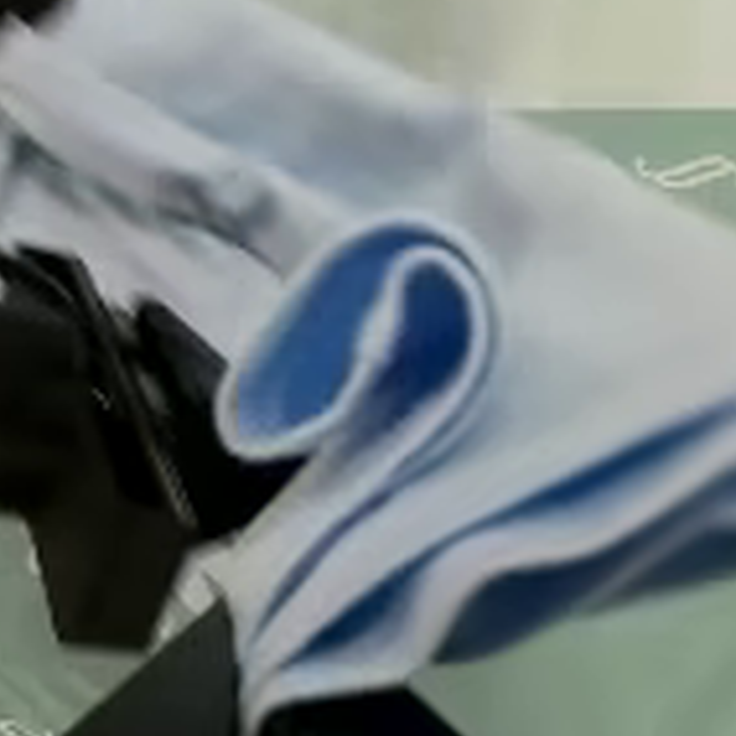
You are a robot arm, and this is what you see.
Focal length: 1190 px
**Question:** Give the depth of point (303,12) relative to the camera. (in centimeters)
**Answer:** Approx. 41.8 centimeters

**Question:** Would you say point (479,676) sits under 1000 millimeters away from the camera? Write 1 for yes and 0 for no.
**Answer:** 1

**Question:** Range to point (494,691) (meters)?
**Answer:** Approx. 0.426 meters

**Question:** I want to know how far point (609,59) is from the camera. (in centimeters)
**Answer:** Approx. 38.9 centimeters

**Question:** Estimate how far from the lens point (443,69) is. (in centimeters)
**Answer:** Approx. 40.6 centimeters

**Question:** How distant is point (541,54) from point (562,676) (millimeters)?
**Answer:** Approx. 210 millimeters

